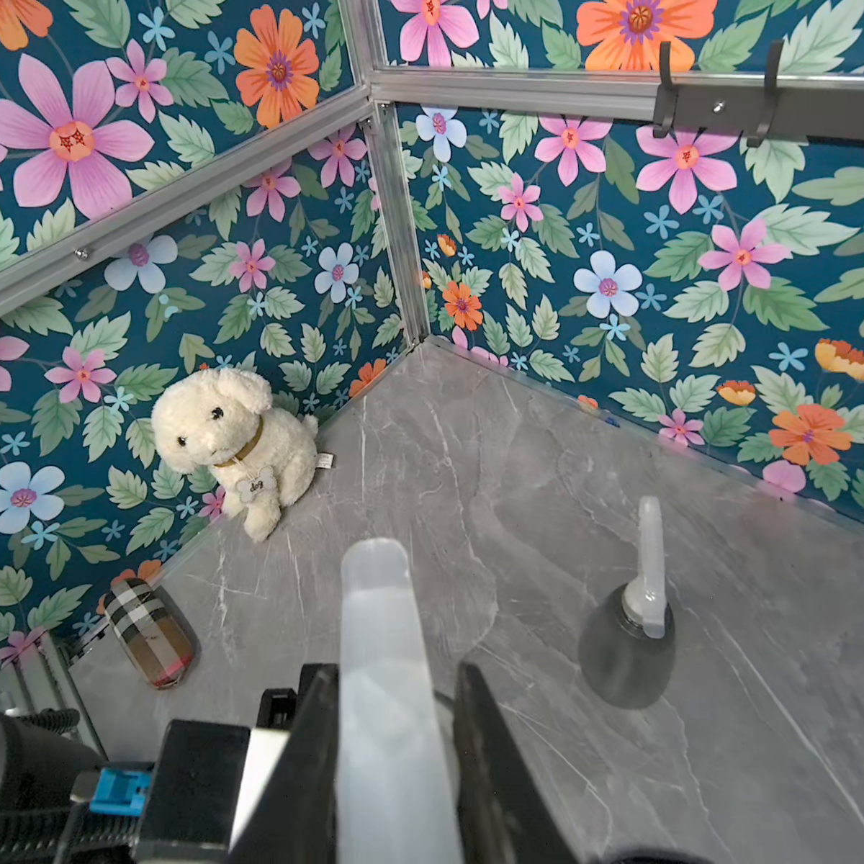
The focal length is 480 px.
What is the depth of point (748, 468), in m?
0.615
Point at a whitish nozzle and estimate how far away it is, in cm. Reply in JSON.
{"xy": [646, 601], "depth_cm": 36.7}
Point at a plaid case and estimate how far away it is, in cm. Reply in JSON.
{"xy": [147, 628], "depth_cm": 58.1}
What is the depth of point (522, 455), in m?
0.678
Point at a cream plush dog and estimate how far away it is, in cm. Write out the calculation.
Pixel: (219, 427)
Endpoints: (174, 383), (301, 494)
Apparent span = √((301 - 174)² + (494 - 383)²) = 169 px
True span ≈ 22.4 cm
Distance from the camera = focal length · true span / apparent span = 480 · 22.4 / 169 = 63.6 cm
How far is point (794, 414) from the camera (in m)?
0.541
